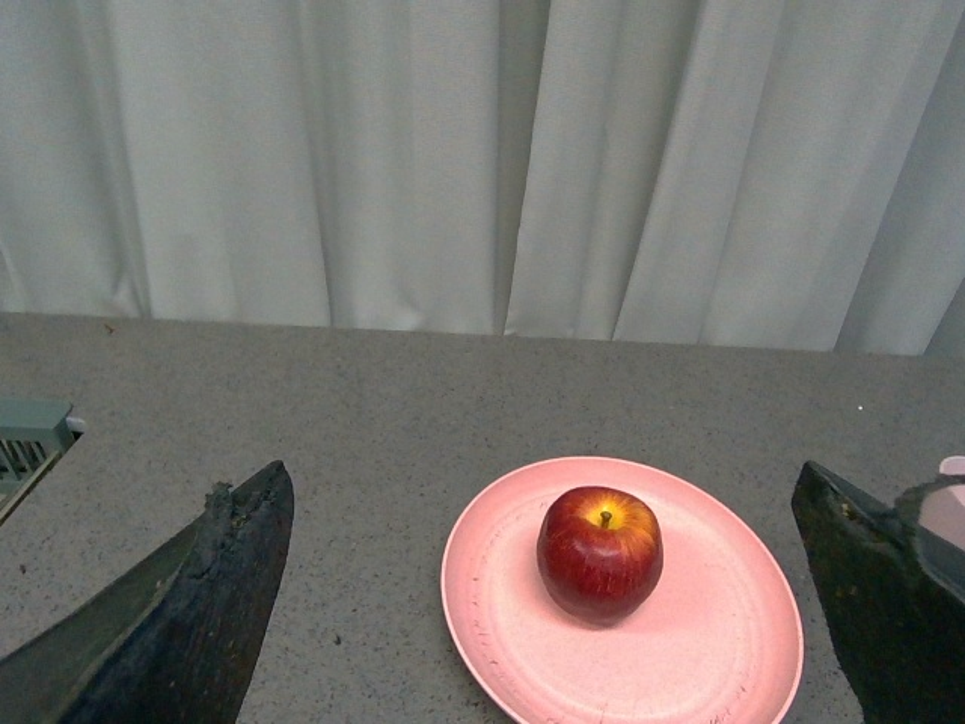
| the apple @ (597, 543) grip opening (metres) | 0.075 |
